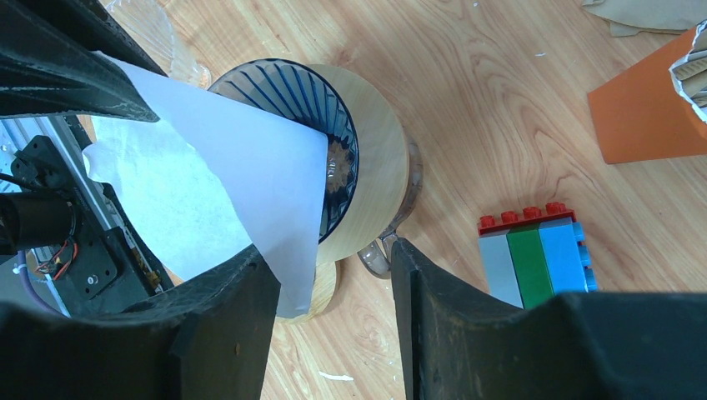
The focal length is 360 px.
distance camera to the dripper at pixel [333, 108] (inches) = 6.4
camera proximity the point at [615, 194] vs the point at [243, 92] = point at [243, 92]
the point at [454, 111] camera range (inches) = 11.4
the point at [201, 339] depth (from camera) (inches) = 2.7
